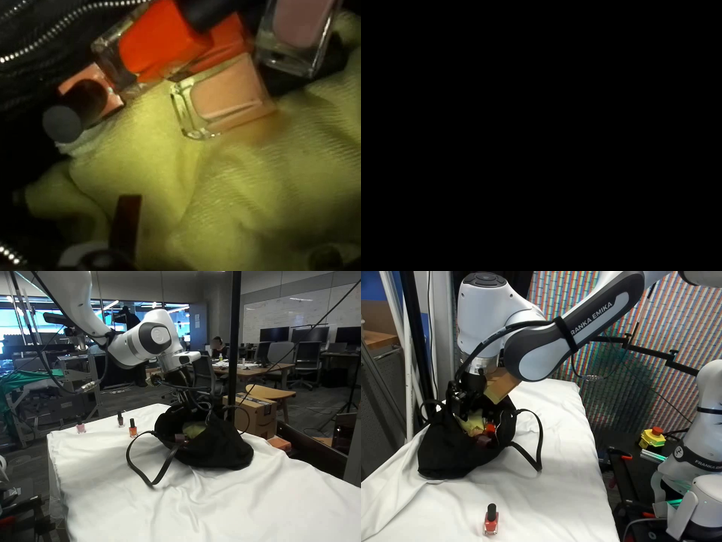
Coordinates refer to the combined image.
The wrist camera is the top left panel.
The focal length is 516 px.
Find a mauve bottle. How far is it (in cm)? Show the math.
Position in the image: (303, 11)
Endpoints: (267, 2), (332, 21)
Span in pixels = sqrt((332 - 267)^2 + (21 - 2)^2) = 68 px
Actual span: about 2.5 cm
Depth = focal length * actual span / span in pixels = 516 * 2.5 / 68 = 19.0 cm
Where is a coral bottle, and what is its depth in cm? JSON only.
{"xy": [103, 81], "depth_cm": 22.9}
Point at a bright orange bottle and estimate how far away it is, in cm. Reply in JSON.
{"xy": [160, 39], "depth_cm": 20.9}
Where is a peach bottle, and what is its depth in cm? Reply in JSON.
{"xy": [230, 91], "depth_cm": 23.5}
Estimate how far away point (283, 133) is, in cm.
22.7
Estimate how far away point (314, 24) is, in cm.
19.5
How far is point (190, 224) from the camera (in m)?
0.240
